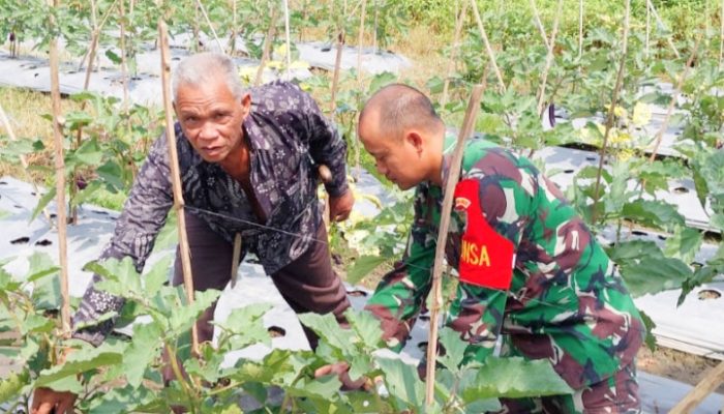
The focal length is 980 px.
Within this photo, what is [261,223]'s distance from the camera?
2.06m

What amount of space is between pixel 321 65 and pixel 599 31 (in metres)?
3.02

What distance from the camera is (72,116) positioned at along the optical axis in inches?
108

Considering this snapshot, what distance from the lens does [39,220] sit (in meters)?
3.40

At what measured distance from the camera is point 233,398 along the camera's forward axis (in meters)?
1.59

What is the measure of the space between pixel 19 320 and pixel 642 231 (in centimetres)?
269

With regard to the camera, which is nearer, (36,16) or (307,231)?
(307,231)

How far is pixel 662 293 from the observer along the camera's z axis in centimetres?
306

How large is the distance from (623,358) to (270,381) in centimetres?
63

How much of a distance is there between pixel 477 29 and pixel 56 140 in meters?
3.41

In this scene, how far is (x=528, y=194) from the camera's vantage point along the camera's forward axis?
4.83 feet

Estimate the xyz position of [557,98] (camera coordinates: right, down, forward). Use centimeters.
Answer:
(82, -45, 412)

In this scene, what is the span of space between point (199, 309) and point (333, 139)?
2.80ft

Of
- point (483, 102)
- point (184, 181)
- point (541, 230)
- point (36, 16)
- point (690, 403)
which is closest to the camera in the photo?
point (690, 403)

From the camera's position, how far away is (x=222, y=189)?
6.43ft

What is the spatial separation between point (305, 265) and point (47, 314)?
970 millimetres

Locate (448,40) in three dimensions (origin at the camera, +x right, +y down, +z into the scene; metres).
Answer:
(0.67, -1.30, 7.70)

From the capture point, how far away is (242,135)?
6.14 feet

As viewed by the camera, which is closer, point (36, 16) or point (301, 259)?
point (301, 259)

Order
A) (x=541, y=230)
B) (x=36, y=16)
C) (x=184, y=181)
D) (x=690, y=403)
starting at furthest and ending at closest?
(x=36, y=16)
(x=184, y=181)
(x=541, y=230)
(x=690, y=403)

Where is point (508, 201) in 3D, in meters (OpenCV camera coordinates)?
(0.21, -0.01, 1.44)

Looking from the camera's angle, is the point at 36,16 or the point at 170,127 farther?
the point at 36,16

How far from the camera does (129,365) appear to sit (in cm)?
125
